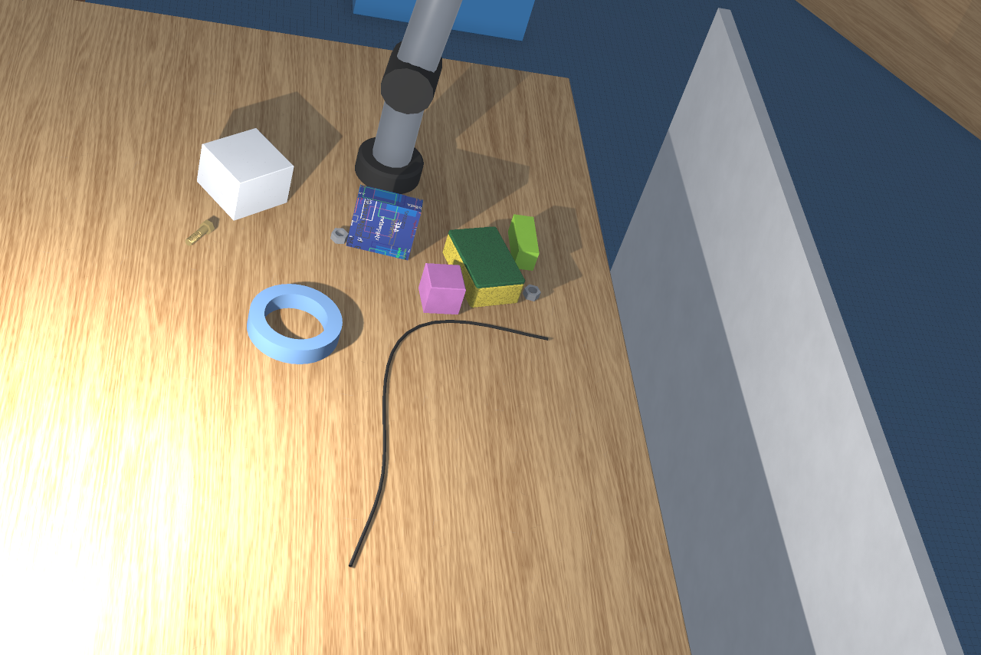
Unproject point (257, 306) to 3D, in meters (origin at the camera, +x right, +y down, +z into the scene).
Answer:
(-0.277, -0.025, 1.756)

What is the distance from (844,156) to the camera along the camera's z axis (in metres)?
3.616

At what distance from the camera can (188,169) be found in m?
1.938

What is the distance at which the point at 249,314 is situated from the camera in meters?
1.745

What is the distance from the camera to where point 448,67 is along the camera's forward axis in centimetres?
225.3

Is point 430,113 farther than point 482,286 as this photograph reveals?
Yes

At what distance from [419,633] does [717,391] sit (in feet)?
2.415

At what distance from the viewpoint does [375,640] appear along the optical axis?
4.907 feet

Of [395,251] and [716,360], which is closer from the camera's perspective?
[395,251]

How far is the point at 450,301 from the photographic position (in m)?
1.847

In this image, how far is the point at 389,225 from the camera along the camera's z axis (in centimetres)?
187.8

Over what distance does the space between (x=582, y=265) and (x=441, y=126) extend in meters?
0.319

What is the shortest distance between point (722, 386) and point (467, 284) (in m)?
0.431

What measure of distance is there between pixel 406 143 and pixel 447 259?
169 mm

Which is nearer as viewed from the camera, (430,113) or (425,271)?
(425,271)

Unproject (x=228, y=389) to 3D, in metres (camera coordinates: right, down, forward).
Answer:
(-0.299, 0.070, 1.685)

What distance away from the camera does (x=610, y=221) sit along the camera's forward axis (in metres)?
3.202
